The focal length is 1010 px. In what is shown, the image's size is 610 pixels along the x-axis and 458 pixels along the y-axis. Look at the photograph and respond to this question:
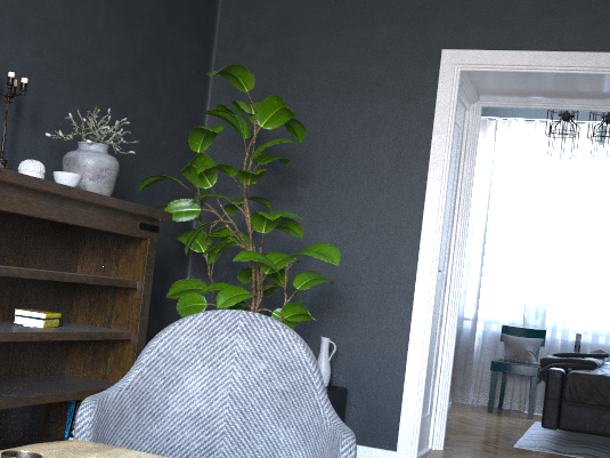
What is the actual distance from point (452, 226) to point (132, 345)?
8.52ft

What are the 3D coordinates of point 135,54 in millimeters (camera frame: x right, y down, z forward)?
(-863, -886, 5115)

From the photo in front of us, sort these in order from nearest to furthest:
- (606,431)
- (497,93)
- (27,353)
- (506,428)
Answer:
(27,353) < (497,93) < (606,431) < (506,428)

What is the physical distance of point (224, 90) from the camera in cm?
602

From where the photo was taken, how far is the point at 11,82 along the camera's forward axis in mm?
3848

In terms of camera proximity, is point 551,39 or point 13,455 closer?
point 13,455

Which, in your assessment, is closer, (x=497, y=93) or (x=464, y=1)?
(x=464, y=1)

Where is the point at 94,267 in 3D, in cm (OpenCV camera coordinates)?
(-97, 18, 461)

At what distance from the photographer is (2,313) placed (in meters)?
4.08

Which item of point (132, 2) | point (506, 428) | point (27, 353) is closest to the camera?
point (27, 353)

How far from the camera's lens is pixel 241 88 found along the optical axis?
487cm

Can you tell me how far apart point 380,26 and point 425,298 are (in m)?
1.54

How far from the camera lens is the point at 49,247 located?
14.4 ft

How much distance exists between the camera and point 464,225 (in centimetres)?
648

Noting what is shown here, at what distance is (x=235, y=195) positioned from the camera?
19.5ft

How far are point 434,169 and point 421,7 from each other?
91 cm

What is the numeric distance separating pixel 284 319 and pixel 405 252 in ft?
3.70

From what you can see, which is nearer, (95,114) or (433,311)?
(95,114)

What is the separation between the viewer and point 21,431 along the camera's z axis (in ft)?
14.1

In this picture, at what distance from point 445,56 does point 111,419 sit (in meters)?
3.74

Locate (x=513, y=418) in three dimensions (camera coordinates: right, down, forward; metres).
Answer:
(1.82, 1.66, 9.01)

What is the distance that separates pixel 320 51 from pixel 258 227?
1.56 metres

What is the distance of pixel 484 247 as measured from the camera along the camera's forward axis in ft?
32.9
